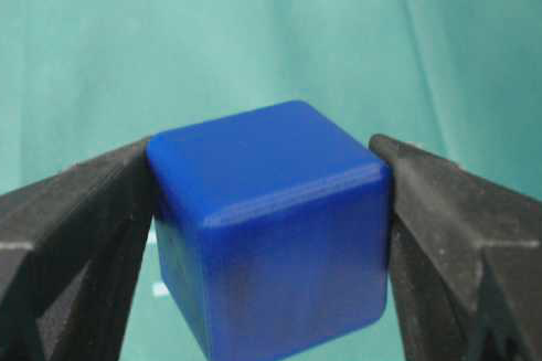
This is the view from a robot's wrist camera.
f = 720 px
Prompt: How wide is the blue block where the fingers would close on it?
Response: Around 0.047 metres, I'd say.

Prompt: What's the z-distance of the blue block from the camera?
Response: It's roughly 0.118 metres from the lens.

